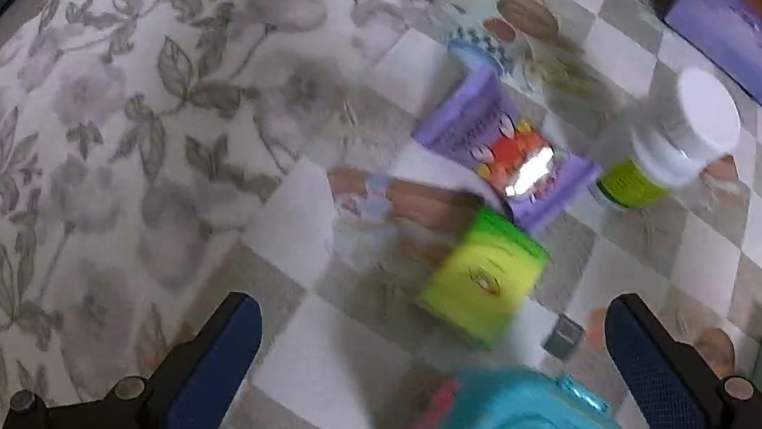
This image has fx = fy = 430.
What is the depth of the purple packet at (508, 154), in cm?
25.6
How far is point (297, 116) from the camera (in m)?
0.258
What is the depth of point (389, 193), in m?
0.251
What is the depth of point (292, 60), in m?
0.273
